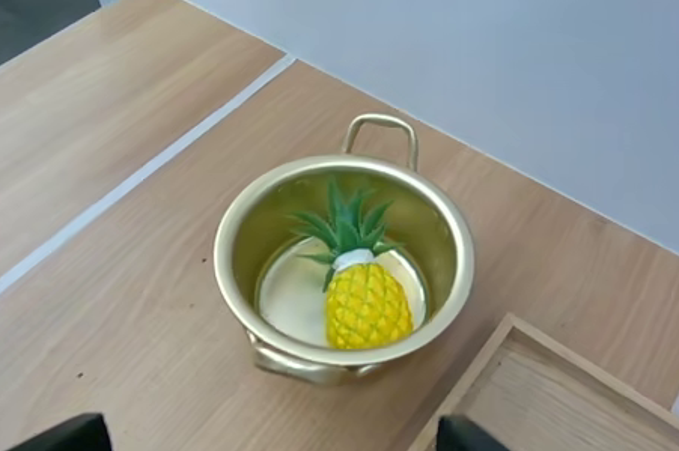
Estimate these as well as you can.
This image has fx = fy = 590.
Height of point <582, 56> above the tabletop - 12.2 cm
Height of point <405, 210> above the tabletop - 4.7 cm
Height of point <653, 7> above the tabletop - 17.0 cm
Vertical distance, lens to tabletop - 37.1 cm
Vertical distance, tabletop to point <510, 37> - 11.3 cm
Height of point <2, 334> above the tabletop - 0.0 cm
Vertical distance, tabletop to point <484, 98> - 5.4 cm
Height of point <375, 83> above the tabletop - 1.5 cm
